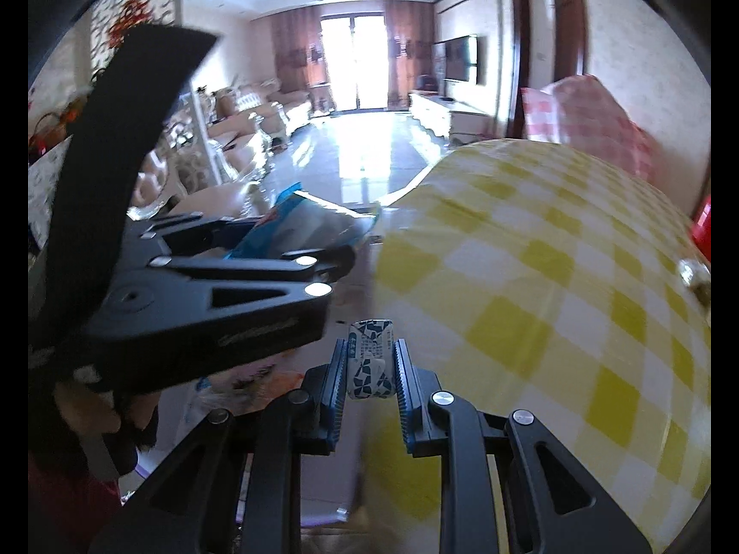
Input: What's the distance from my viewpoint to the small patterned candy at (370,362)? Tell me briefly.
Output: Roughly 0.109 metres.
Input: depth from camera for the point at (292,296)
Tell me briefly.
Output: I'd say 0.081 metres.
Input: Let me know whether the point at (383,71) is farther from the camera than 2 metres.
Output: yep
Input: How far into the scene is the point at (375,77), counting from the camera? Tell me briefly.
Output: Roughly 3.722 metres.
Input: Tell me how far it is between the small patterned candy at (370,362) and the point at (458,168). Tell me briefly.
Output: About 0.378 metres.
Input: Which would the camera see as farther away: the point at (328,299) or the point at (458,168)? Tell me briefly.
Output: The point at (458,168), by depth.
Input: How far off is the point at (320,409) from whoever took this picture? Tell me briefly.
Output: Estimated at 0.074 metres.
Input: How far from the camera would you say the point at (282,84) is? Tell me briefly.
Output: Somewhere near 3.653 metres.
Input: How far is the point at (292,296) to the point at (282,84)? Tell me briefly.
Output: About 5.415 metres apart.
